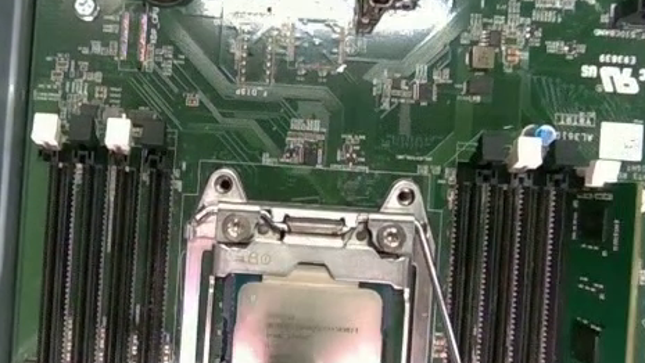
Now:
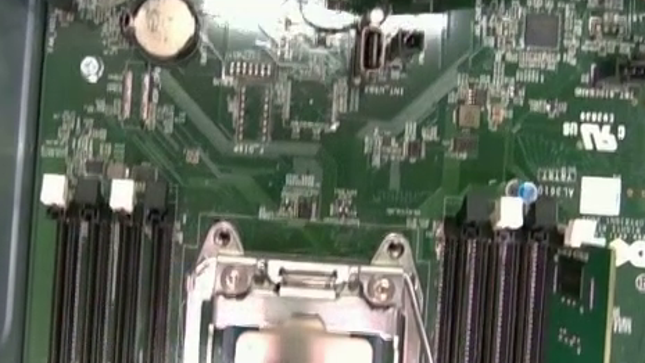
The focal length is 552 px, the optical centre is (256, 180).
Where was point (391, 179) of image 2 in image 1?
[401, 123]
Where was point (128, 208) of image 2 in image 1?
[124, 148]
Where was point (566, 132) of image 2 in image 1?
[585, 74]
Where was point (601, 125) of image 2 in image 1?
[621, 67]
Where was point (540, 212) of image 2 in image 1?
[559, 153]
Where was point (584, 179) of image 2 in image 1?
[604, 124]
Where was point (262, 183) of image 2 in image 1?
[266, 128]
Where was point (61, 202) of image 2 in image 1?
[53, 143]
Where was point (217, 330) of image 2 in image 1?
[218, 280]
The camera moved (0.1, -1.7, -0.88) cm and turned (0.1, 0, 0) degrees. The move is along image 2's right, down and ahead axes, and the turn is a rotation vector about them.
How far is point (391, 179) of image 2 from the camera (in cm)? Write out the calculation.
Same point in image 1: (401, 123)
Lens distortion: small
With the camera's turn undone = (401, 123) rotated by (-0.1, 0, 0) degrees = (401, 124)
Parallax in y = 124 - 179 = -55 px
Pixels from centre = 124 - 180 = -56 px
Depth = (focal length * move down - pixels from centre * move ahead) / parallax = (552 * (-1.7) - (-56) * (-0.88)) / (-55) = (-938.4 - 49.28) / (-55) = -987.68 / (-55) = 18.0 cm
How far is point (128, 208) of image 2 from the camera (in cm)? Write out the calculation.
Same point in image 1: (124, 148)
Lens distortion: small
With the camera's turn undone = (124, 148) rotated by (-0.1, 0, 0) degrees = (124, 149)
Parallax in y = 149 - 208 = -59 px
Pixels from centre = 149 - 180 = -31 px
Depth = (focal length * move down - pixels from centre * move ahead) / parallax = (552 * (-1.7) - (-31) * (-0.88)) / (-59) = (-938.4 - 27.28) / (-59) = -965.68 / (-59) = 16.4 cm
